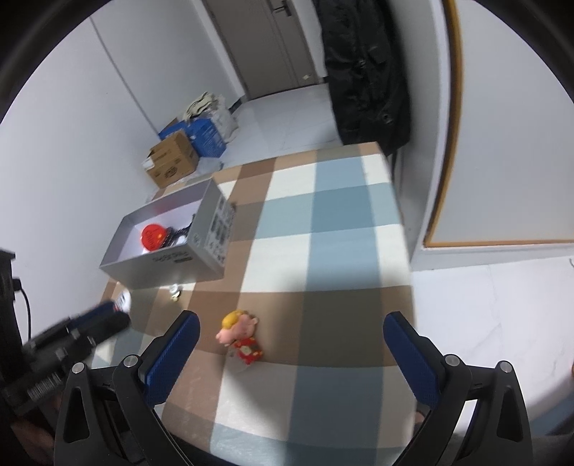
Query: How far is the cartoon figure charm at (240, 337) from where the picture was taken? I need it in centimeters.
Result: Roughly 15.9 cm.
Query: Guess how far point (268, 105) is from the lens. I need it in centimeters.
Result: The camera is 176.4 cm from point (268, 105).
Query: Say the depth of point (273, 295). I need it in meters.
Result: Close to 0.190 m.
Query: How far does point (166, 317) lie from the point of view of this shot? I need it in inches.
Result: Approximately 8.3 in.
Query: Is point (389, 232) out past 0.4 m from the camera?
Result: no
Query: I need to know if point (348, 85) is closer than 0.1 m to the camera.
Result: no
